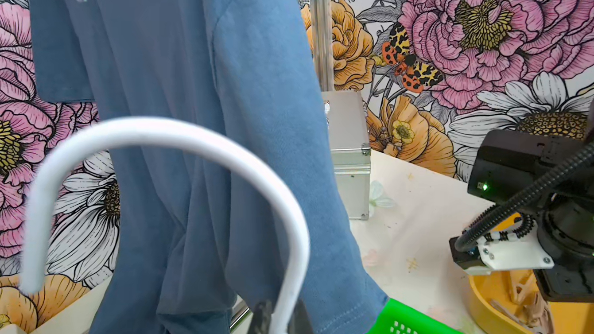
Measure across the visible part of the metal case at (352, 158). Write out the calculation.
True size ≈ 28.1 cm
Endpoints: (341, 91), (362, 219)
Size in the image = √((362 − 341)² + (219 − 91)²) = 130 px
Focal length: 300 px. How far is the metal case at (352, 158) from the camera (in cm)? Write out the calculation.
Distance = focal length × true size ÷ size in the image = 300 × 28.1 ÷ 130 = 64.8 cm
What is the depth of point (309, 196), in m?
0.158
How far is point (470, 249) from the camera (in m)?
0.362
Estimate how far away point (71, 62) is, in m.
0.432
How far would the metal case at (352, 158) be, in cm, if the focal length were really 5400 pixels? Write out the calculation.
Distance = focal length × true size ÷ size in the image = 5400 × 28.1 ÷ 130 = 1167.2 cm
